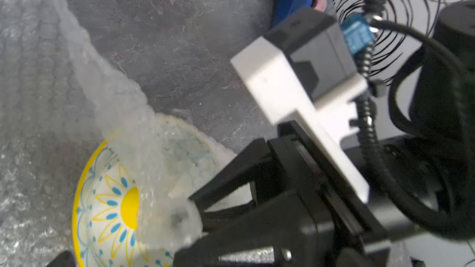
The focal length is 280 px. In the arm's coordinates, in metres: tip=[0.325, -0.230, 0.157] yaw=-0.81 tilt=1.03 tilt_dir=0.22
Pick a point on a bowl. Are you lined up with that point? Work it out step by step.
Bowl: at (112, 247)
Going straight down, the gripper lands at: (87, 233)
Offset right in the picture ≈ 0.019 m
Offset up in the picture ≈ -0.009 m
Picture right, in the arm's axes = (cos(yaw), sin(yaw)) = (cos(-0.81), sin(-0.81)) = (0.689, -0.724)
Picture up, in the arm's axes = (-sin(yaw), cos(yaw)) = (0.724, 0.689)
Move = offset right · picture right + offset up · picture up = 0.019 · (0.689, -0.724) + (-0.009) · (0.724, 0.689) = (0.007, -0.020) m
New position = tip + move = (0.325, -0.230) + (0.007, -0.020) = (0.332, -0.250) m
Distance to move = √(0.007² + (-0.020)²) = 0.021 m
Lined up (within 0.02 m)? 0.021 ≥ 0.02, so no
